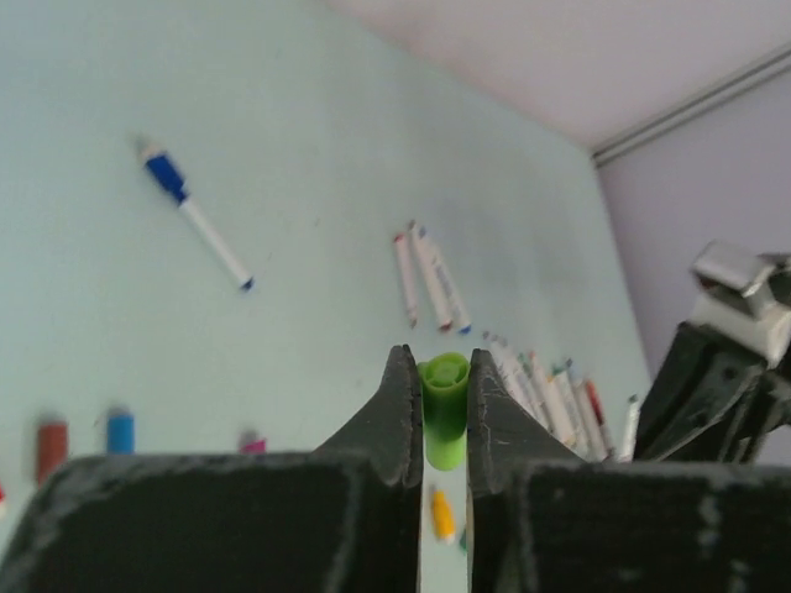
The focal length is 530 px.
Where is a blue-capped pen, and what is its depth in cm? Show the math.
Location: (157, 161)
Opposite edges: (139, 137), (252, 287)
Size in the image = sqrt((252 - 139)**2 + (287 - 137)**2) = 188 px
Actual size ~ 12.3 cm
Depth = focal length * actual size / size in the image = 530 * 12.3 / 188 = 34.7 cm
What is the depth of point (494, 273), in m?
0.602
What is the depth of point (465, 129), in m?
0.649
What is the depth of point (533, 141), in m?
0.776
